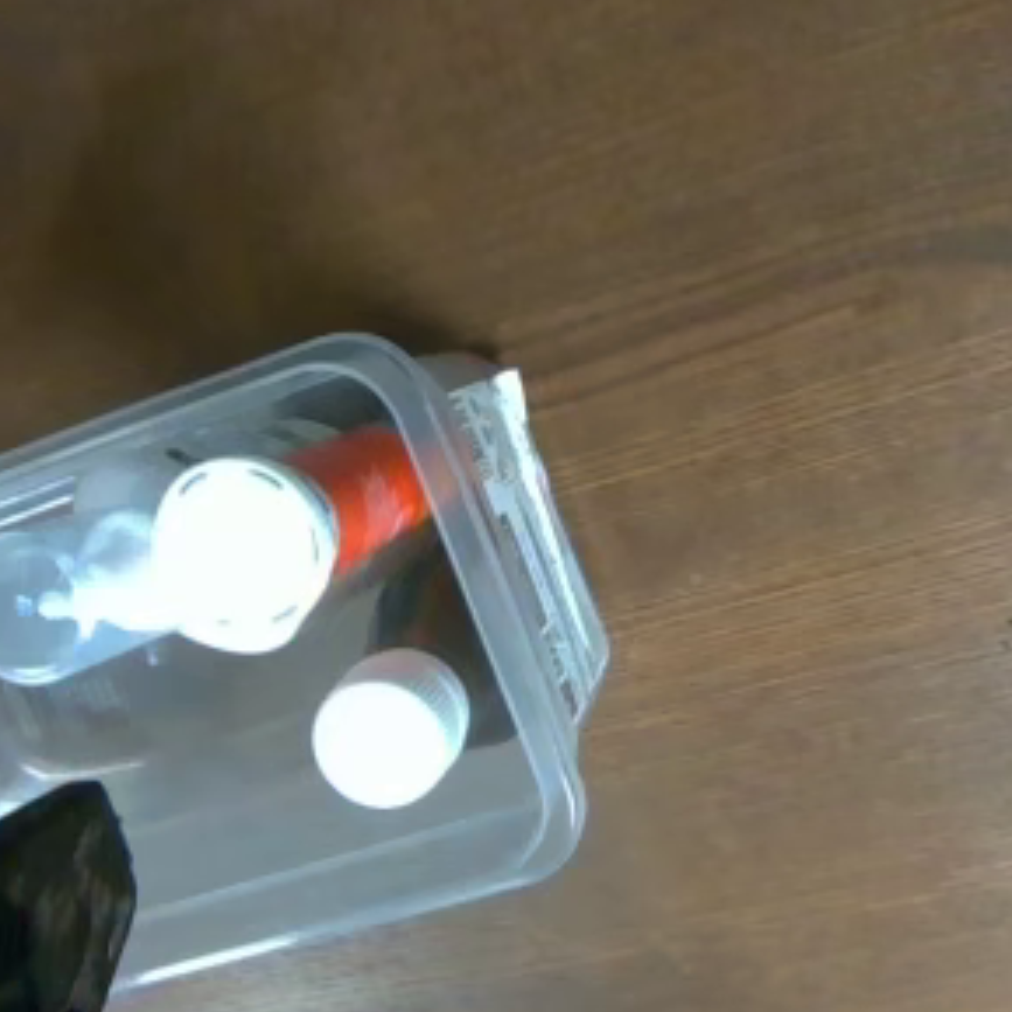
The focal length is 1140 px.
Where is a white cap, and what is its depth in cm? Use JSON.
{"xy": [390, 730], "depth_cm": 24.2}
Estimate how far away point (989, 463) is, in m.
0.329
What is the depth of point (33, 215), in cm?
36.0
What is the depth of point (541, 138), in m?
0.333
